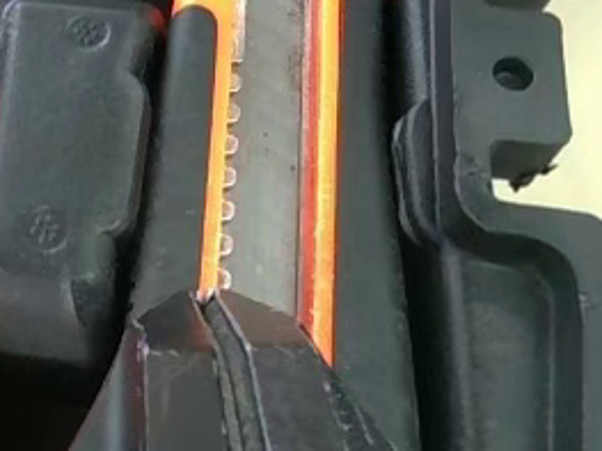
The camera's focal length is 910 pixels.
orange-black utility knife pixel: x=280, y=115
pixel x=72, y=184 depth (from camera) (m): 0.104
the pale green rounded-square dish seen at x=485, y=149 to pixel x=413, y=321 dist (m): Not in the image.
